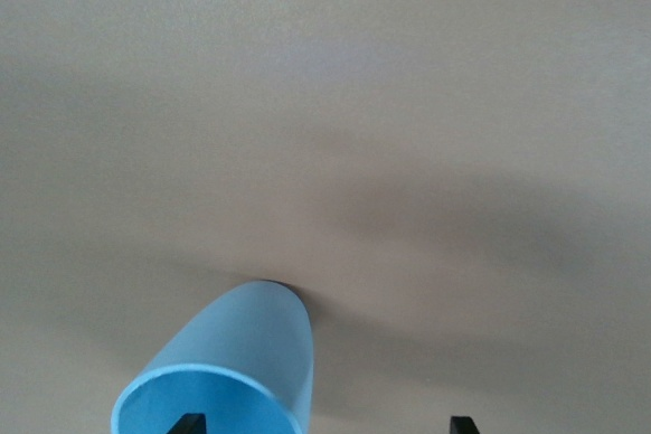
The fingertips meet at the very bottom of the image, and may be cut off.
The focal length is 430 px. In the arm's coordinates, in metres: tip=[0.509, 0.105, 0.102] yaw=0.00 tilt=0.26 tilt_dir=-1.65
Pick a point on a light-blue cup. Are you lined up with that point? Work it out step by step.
Light-blue cup: at (237, 366)
Where the gripper would land: (344, 306)
Gap right in the picture ≈ -0.035 m
Gap up in the picture ≈ 0.024 m (measured parallel to the ground, though from here the point appears below the landing spot)
Picture right, in the arm's axes = (cos(yaw), sin(yaw)) = (cos(0.00), sin(0.00)) = (1.000, 0.000)
Picture up, in the arm's axes = (-sin(yaw), cos(yaw)) = (0.000, 1.000)
Move = gap right * picture right + gap up * picture up = -0.035 * (1.000, 0.000) + 0.024 * (0.000, 1.000) = (-0.035, 0.024) m
New position = tip + move = (0.509, 0.105) + (-0.035, 0.024) = (0.474, 0.129) m
Distance to move = sqrt((-0.035)^2 + 0.024^2) = 0.042 m
Lined up (within 0.02 m)? 0.042 >= 0.02, so no
